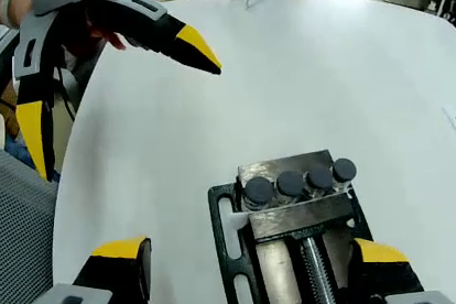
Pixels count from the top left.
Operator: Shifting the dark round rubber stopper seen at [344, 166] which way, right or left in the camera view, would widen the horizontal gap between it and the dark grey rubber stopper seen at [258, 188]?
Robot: right
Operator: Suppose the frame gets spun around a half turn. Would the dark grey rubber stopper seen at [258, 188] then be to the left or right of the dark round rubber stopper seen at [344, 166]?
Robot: right
